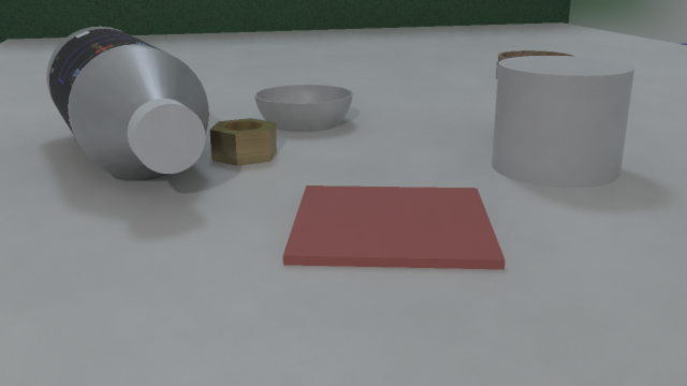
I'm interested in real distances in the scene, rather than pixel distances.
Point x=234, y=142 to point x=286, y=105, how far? 7 centimeters
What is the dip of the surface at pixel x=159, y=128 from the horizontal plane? 90°
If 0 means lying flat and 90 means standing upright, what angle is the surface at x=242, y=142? 90°
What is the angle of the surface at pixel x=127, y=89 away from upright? 48°
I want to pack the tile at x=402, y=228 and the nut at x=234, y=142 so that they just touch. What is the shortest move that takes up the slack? 6 centimeters
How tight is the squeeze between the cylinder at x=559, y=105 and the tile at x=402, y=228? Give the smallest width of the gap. 3 centimeters
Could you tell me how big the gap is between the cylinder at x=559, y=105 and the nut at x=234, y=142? 12 centimeters
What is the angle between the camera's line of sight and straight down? 71°
